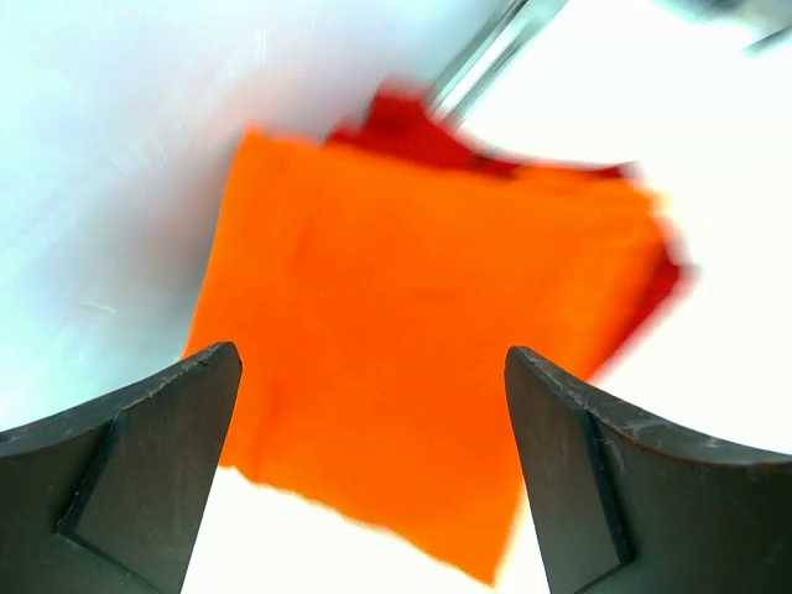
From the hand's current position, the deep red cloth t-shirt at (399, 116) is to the right.
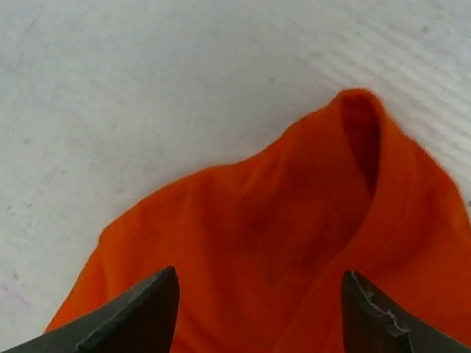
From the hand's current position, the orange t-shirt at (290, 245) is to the right.
